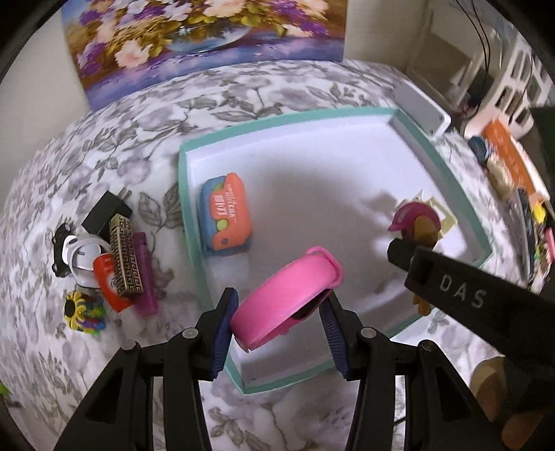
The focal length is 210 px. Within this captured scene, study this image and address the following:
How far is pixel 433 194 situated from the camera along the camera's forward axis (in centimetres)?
20.3

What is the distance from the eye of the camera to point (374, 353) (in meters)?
0.065

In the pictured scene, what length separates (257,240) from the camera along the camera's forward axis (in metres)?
0.179

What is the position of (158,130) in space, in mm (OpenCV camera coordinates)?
(-168, -153, 239)

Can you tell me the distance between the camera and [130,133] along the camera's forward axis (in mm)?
235

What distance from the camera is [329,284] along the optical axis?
8.7 centimetres

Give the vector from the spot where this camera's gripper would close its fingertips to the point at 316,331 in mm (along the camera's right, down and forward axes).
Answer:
(32, 37, 23)

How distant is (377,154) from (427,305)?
0.604 feet

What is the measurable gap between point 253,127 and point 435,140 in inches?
11.46

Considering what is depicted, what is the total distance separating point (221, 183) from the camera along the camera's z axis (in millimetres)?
176

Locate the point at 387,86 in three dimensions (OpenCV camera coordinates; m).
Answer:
(0.221, -0.304, 0.301)

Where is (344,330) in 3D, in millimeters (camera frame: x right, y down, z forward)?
(29, 39, 82)

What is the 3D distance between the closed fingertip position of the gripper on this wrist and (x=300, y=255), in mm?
53

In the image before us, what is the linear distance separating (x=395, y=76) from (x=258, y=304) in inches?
21.89

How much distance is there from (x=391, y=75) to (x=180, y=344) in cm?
58.0

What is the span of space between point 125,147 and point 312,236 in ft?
0.926

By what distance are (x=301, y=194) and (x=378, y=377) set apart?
16.8 cm

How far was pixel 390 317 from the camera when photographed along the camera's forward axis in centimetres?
15.6

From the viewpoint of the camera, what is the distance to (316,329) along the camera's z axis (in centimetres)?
15.4

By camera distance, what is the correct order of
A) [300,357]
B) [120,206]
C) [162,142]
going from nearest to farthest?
1. [300,357]
2. [120,206]
3. [162,142]

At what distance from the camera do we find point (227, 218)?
163 millimetres

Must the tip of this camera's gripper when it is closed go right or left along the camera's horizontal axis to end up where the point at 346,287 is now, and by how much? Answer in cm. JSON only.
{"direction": "right", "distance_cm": 5.7}

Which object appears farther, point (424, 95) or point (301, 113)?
point (424, 95)

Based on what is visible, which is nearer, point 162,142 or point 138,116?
point 162,142

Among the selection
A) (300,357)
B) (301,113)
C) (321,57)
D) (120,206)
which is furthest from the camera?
(321,57)

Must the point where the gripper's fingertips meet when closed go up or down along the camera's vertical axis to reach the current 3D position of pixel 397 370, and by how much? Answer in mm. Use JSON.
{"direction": "down", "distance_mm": 18}

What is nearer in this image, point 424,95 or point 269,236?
point 269,236
